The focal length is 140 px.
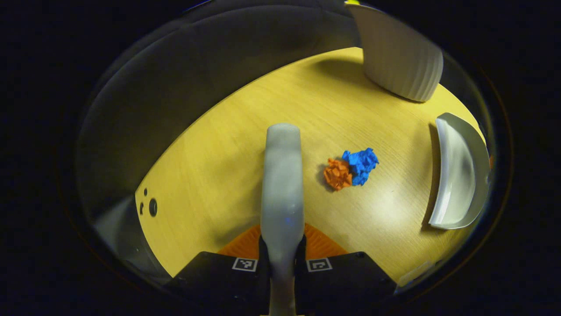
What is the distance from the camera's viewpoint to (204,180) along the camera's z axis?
0.200m

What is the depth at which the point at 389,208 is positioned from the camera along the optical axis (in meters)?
0.120

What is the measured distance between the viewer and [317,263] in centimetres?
6.1

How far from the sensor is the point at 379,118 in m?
0.170

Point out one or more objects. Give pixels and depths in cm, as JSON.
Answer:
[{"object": "desk", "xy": [219, 166], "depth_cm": 20.3}, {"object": "broom", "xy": [282, 184], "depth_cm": 11.2}, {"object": "trash", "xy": [354, 167], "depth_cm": 13.7}]

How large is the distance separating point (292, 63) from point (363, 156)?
35.3cm

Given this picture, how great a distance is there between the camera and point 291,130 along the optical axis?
136mm

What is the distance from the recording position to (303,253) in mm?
78

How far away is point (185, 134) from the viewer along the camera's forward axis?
27.4cm

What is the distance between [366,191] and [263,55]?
35.7cm

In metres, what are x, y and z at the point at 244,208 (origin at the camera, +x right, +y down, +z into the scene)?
(-0.045, 0.069, 0.165)

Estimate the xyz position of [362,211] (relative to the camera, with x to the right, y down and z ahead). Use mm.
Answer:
(93, 66, 130)

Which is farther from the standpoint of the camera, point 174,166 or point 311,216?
point 174,166

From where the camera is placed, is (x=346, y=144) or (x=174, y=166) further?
(x=174, y=166)

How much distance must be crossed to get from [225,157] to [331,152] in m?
0.156

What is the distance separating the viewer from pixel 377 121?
16.9cm

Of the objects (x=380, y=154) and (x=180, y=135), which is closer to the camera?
(x=380, y=154)

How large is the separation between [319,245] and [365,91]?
28.1 centimetres
